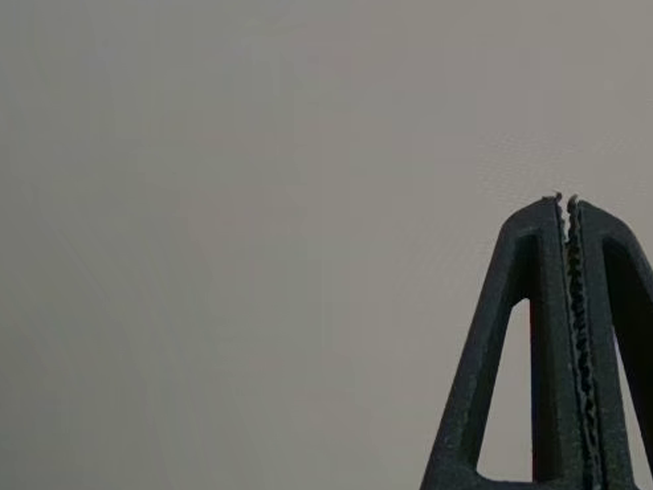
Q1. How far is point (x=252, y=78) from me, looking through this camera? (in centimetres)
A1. Roughly 45.2 centimetres

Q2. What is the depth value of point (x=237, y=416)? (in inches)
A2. Roughly 22.5 inches

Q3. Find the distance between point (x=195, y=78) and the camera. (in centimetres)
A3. Roughly 45.6 centimetres

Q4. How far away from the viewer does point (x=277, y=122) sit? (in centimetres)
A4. Roughly 46.3 centimetres

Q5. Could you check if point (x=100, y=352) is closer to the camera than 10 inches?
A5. No

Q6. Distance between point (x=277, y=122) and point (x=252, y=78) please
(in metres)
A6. Roughly 0.026 metres

